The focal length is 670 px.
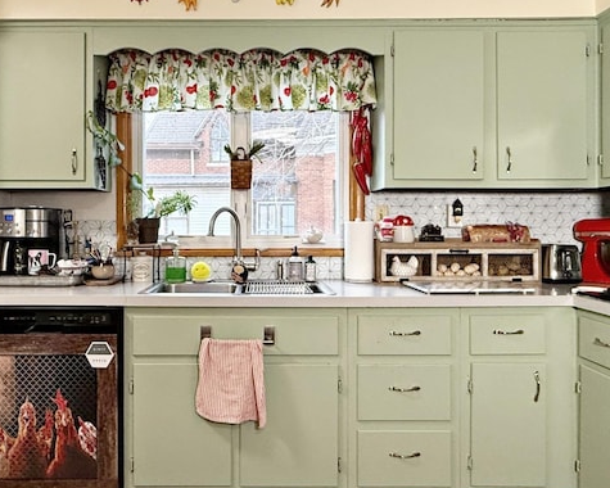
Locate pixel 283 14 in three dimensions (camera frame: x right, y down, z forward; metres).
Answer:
(-0.10, -1.09, 3.16)

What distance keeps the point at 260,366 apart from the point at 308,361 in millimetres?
210

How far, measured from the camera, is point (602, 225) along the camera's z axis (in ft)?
10.3

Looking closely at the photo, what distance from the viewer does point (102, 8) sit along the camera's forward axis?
10.2 ft

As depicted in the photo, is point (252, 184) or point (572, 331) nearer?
point (572, 331)

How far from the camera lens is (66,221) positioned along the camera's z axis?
11.2 ft

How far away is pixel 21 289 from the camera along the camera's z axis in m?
2.94

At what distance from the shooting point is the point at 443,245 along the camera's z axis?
3.41m

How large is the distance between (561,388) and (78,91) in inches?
99.1

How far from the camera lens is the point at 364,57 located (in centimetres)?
340

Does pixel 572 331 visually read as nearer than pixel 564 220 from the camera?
Yes

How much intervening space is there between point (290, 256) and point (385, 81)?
101 centimetres

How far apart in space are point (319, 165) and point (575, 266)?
1.38 meters

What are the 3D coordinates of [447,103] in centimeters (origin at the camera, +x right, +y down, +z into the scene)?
(68, -67, 320)

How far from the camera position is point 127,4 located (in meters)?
3.12

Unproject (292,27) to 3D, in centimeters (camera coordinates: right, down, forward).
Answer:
(-6, -103, 316)

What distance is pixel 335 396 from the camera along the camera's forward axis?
2.83 metres

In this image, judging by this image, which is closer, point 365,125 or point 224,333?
point 224,333

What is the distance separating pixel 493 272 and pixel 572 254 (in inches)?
14.9

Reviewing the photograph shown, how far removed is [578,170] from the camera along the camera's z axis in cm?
324

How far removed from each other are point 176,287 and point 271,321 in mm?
718
